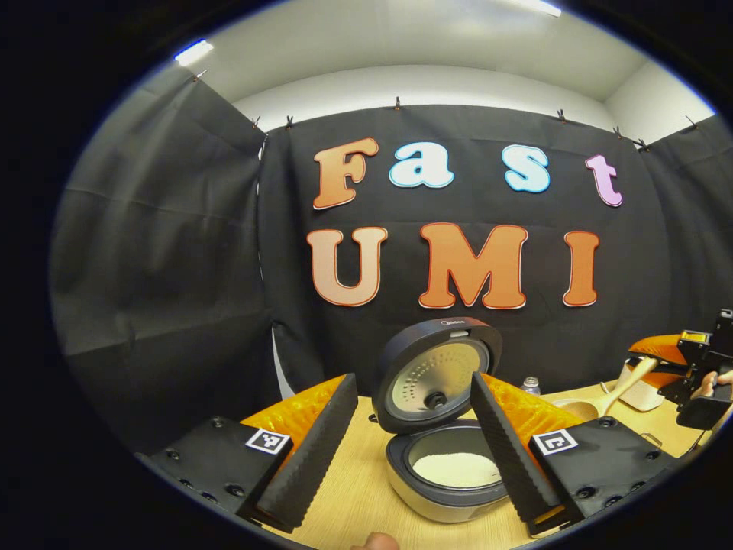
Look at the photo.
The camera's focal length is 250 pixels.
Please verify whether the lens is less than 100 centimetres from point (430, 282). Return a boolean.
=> true
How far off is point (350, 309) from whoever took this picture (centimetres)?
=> Approximately 86.6 centimetres.
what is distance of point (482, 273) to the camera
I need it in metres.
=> That's 0.706 metres.
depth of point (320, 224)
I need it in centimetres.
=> 88.7 centimetres or so.
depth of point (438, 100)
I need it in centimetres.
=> 78.1 centimetres from the camera.
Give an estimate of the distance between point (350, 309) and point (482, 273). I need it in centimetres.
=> Straight line: 47.8 centimetres.
